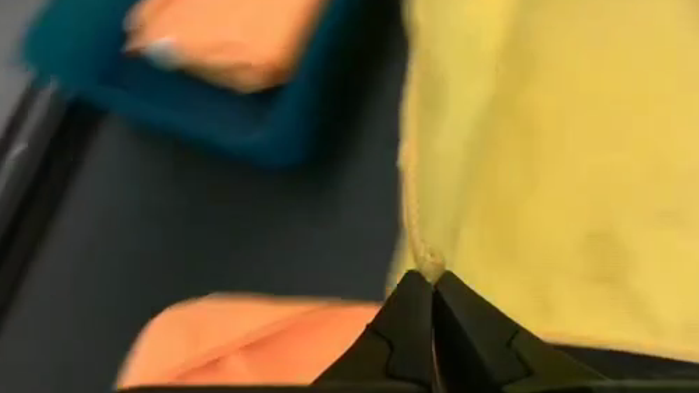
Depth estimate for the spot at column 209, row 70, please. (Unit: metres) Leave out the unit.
0.31
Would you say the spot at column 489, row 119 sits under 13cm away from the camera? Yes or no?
No.
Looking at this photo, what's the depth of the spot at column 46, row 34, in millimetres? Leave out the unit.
314
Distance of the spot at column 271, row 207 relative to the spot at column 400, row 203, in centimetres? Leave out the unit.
9
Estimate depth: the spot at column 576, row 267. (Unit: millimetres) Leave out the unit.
253
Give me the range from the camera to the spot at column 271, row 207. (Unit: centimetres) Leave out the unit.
31
